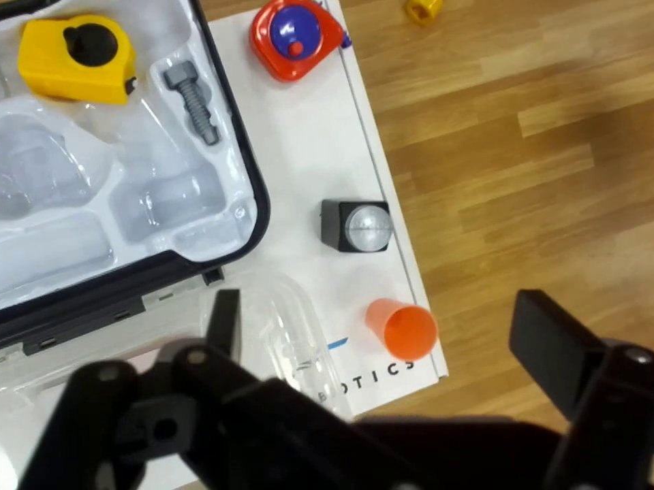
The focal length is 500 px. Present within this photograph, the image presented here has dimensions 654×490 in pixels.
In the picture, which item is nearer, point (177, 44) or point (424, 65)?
point (177, 44)

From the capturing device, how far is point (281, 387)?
0.314 feet

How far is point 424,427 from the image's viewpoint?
96 millimetres

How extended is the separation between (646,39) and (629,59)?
30 millimetres

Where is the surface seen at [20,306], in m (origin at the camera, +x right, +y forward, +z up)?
(-0.199, 0.309, -0.040)

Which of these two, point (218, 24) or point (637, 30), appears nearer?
point (218, 24)

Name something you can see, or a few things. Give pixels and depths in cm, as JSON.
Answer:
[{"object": "gray bolt", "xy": [192, 101], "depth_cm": 30.6}, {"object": "orange cup", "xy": [394, 328], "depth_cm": 35.8}, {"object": "red toy tape measure", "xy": [291, 39], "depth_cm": 33.7}]

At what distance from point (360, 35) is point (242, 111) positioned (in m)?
0.192

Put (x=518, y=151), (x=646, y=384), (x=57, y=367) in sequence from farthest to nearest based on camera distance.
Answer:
(x=518, y=151)
(x=57, y=367)
(x=646, y=384)

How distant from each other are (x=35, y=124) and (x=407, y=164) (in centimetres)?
34.4

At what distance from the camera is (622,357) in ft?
0.396

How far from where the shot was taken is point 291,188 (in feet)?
1.261

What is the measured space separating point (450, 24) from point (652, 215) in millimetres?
322

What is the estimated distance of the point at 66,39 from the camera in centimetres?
28.8

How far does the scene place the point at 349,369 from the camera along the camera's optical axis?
0.402 metres

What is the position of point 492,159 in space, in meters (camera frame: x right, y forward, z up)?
(0.174, 0.544, 0.090)

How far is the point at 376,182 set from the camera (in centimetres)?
40.2

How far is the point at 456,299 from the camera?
21.61 inches
